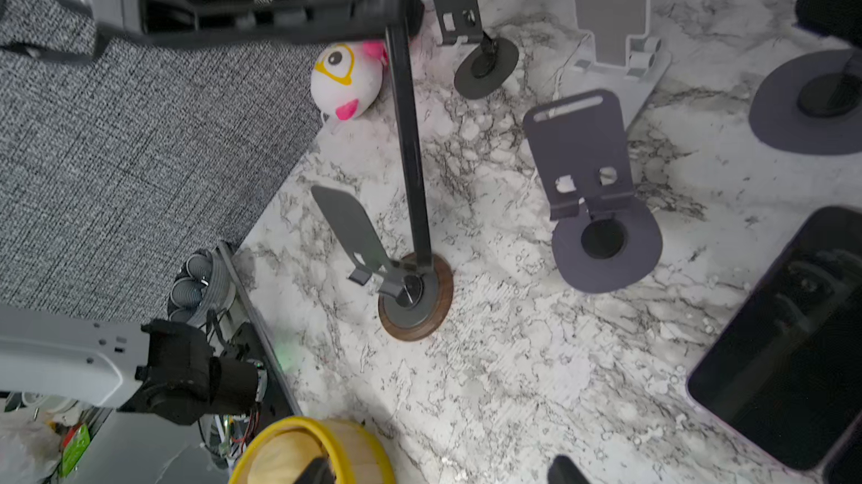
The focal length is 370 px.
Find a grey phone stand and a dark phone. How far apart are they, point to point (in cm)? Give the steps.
Grey phone stand: pixel (606, 236), depth ≈ 30.9 cm
Dark phone: pixel (848, 299), depth ≈ 21.9 cm
Offset in the image plane ≈ 10.9 cm
Depth offset = 30.9 - 21.9 = 9.0 cm
Total distance = √(offset in the image plane² + depth offset²) = √(10.9² + 9.0²) = 14.1 cm
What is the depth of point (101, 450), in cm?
66.0
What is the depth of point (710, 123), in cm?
30.2
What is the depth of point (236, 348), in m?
0.520
